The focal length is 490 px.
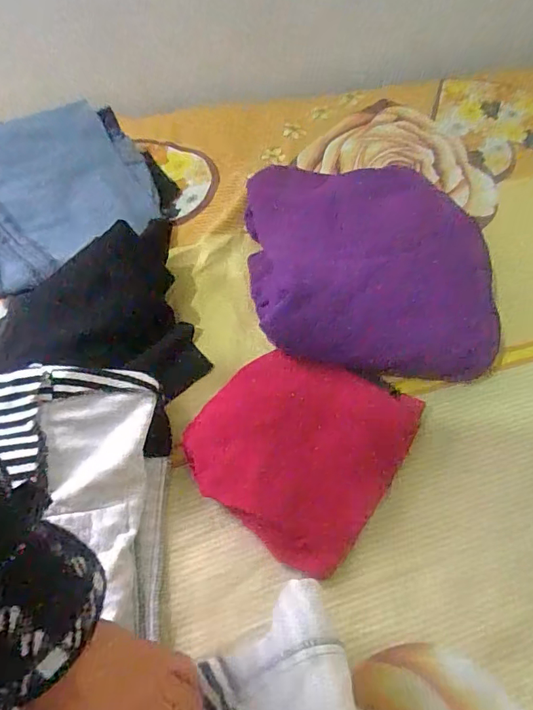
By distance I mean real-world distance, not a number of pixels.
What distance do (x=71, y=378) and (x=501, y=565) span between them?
43.2 cm

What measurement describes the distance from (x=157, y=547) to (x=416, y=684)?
0.793 feet

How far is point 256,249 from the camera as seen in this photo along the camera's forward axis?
627 mm

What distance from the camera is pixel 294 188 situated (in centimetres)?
67.3

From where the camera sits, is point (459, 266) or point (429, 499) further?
point (459, 266)

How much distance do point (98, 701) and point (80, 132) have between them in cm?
62.7

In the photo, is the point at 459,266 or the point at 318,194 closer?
the point at 459,266

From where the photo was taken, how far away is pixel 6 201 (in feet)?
1.925

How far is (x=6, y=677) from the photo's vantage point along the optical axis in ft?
0.856

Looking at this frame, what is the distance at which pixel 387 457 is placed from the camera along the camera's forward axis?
445 millimetres

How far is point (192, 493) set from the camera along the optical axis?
1.532ft

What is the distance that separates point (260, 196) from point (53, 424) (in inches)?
16.20

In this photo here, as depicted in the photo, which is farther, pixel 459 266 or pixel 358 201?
pixel 358 201

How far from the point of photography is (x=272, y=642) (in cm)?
33.3

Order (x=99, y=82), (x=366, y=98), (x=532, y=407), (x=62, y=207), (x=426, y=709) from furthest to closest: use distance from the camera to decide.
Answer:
(x=99, y=82) > (x=366, y=98) > (x=62, y=207) > (x=532, y=407) > (x=426, y=709)

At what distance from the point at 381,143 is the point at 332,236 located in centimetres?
26.9

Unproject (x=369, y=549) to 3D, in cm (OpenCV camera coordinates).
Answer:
(9.6, 18.1, 44.5)

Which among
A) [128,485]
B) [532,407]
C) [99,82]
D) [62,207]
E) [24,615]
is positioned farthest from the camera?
[99,82]

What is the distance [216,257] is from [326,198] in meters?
0.165

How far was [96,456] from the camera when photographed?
0.445 m

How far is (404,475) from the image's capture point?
1.592ft

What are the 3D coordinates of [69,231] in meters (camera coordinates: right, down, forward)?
(-0.230, -0.144, 0.583)

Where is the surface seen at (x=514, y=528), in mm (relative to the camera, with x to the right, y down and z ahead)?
(239, 168, 456)
